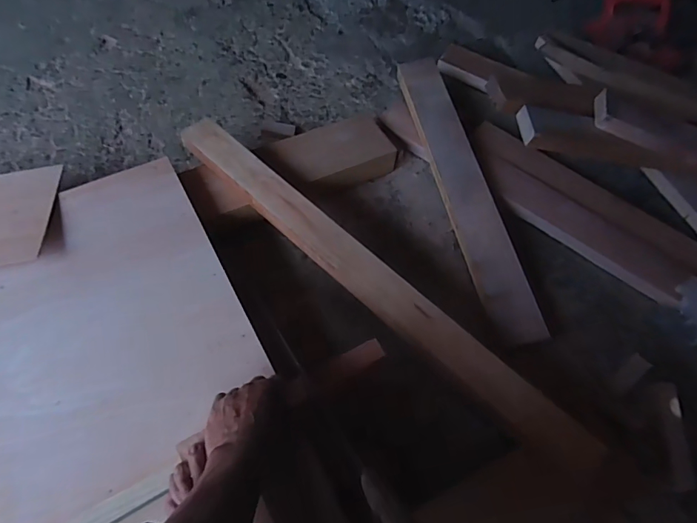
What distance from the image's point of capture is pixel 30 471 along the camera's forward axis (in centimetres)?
54.1

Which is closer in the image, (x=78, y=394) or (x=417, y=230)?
(x=78, y=394)

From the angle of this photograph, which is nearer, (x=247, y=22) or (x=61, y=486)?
(x=61, y=486)

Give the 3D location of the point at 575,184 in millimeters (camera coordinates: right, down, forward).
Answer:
(442, -149, 868)

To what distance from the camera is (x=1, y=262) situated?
64.7cm

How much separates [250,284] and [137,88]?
0.620 metres

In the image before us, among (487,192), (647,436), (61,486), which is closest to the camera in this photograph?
(61,486)

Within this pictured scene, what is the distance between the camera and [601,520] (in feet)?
1.942

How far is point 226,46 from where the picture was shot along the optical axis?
3.550 feet

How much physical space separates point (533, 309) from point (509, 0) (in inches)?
36.80

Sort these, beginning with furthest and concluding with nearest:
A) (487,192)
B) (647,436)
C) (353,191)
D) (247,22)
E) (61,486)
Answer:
(247,22)
(353,191)
(487,192)
(647,436)
(61,486)

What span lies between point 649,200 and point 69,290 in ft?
3.460

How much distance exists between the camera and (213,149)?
79.8cm

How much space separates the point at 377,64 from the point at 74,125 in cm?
68.9

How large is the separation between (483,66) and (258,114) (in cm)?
53.3

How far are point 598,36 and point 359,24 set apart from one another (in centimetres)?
61.5

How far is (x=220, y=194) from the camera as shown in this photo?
79.7cm

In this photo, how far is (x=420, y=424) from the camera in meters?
0.648

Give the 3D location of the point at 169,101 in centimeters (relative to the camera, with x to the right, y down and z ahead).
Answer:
(-39.6, -35.5, 98.9)

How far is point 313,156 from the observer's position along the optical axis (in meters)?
0.854

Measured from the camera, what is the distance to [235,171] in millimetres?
777

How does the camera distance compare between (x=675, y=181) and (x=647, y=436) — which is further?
(x=675, y=181)

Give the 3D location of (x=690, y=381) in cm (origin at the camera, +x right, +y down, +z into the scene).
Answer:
(53.4, 18.8, 69.7)
